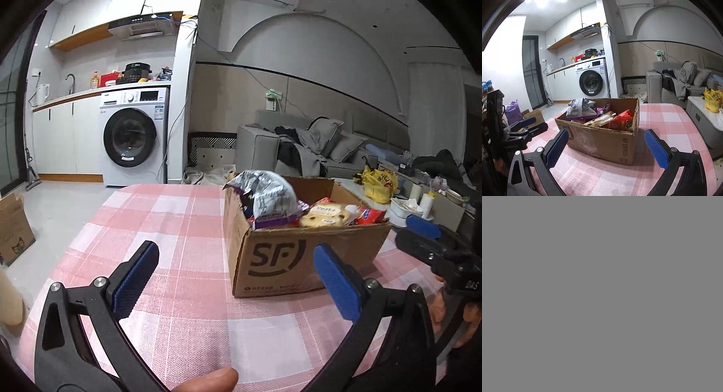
- How far is the washing machine @ (134,139) from where the picture was taken in m?
= 1.427
- Where along the depth axis is the grey sofa @ (262,151), counting from the camera in m?
= 1.336
- Which of the desk @ (180,235) or the pale bread pack @ (327,215) is the shorter distance from the camera?
= pale bread pack
- does the spot at (137,149) sit further than 2 m away from the lens
Return a boolean.
= False
- Which one is deeper in the image, the spot at (204,141) or the spot at (177,336)?
= spot at (204,141)
- If you stretched a string from the spot at (177,336) straight to the pale bread pack @ (327,215), how long would it be in m?
= 0.217
- Find the depth of the cardboard box @ (304,259). (Unit: m)
= 0.174
